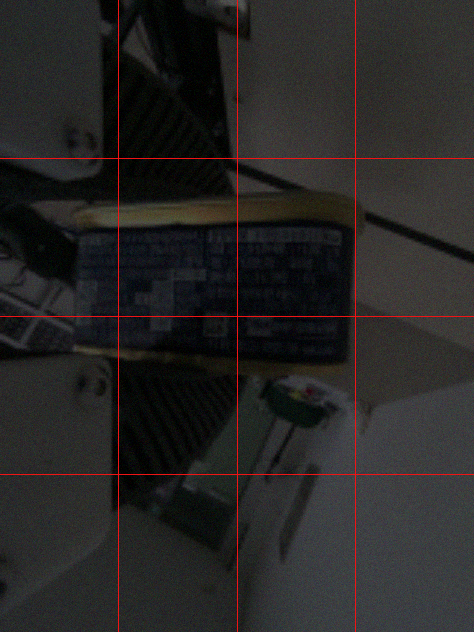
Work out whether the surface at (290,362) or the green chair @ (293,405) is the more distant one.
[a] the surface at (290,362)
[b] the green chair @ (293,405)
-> b
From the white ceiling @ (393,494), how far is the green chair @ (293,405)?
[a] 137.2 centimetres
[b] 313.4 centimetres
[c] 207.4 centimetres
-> a
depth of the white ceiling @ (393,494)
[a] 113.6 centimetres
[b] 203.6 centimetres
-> a
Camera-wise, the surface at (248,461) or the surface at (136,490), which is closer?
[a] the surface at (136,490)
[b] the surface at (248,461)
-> a
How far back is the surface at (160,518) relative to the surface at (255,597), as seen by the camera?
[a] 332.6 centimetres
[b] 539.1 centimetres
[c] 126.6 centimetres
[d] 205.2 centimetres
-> c
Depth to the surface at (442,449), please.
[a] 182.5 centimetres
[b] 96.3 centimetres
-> b
